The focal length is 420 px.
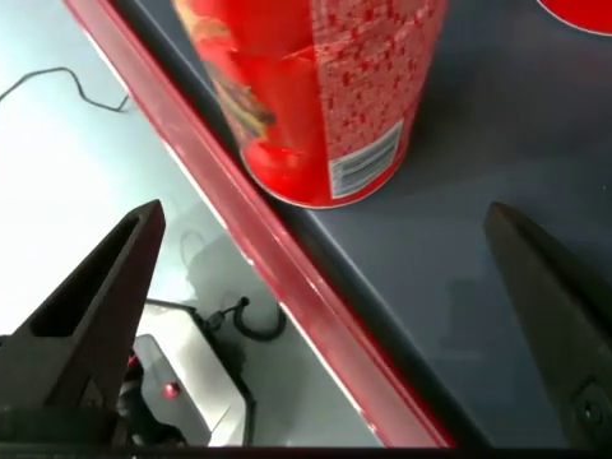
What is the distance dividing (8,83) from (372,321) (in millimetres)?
1636

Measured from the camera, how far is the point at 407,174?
0.159 m

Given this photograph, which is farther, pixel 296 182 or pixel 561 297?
pixel 296 182

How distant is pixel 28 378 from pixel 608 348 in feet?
0.316

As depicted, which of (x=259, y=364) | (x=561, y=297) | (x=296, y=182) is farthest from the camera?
(x=259, y=364)

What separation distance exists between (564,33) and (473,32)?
0.033 m

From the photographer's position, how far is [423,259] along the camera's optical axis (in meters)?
0.153

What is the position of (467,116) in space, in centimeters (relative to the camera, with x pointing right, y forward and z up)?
(6.2, 16.0, 4.3)

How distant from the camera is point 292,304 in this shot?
0.154 m

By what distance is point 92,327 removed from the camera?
7.5cm

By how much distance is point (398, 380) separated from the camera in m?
0.140

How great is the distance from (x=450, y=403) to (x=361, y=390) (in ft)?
0.100

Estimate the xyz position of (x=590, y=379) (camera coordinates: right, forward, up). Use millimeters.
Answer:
(52, 77, -27)

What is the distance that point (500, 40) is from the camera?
164 millimetres

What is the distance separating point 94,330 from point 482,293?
0.125 m

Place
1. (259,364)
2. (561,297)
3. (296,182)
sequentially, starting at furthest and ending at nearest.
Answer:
(259,364) > (296,182) > (561,297)

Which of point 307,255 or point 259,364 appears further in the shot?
point 259,364

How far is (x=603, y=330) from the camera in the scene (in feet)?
0.252

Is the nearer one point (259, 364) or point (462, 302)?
point (462, 302)

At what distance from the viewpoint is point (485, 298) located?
14.8cm

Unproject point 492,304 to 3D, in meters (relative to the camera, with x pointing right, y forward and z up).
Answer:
(0.065, 0.147, -0.026)

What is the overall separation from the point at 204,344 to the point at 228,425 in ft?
0.576

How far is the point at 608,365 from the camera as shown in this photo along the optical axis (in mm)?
72
